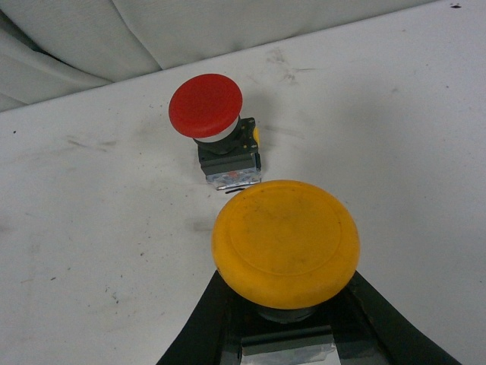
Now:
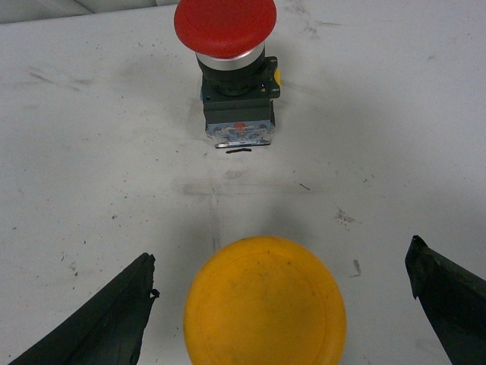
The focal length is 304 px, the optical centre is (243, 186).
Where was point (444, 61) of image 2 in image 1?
[406, 93]
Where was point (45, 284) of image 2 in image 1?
[95, 311]
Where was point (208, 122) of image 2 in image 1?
[206, 174]
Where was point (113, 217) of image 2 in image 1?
[141, 254]
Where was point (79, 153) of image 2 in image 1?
[111, 203]
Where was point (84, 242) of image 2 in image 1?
[121, 276]
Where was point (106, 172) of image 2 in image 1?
[133, 218]
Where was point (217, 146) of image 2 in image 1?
[218, 188]
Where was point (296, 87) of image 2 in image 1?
[280, 130]
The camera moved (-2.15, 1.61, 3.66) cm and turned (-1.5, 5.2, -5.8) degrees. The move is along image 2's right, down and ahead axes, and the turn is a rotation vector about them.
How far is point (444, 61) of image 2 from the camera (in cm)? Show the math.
Match in image 1: (406, 93)
Lens distortion: small
Corrected for the turn = (406, 93) rotated by (1.5, -5.2, 5.8) degrees = (382, 104)
Parallax in x = 382 - 444 = -62 px
Pixels from centre = 382 - 243 = 139 px
Depth = (focal length × move right - pixels from centre × move ahead) / parallax = (304 × (-2.15) - 139 × 3.66) / (-62) = (-653.6 - 508.74) / (-62) = -1162.34 / (-62) = 18.7 cm
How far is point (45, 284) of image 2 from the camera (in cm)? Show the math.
Match in image 1: (95, 311)
Lens distortion: small
Corrected for the turn = (95, 311) rotated by (1.5, -5.2, 5.8) degrees = (49, 290)
Parallax in y = 290 - 284 = 6 px, too small to triangulate
Depth ≈ 15.0 cm
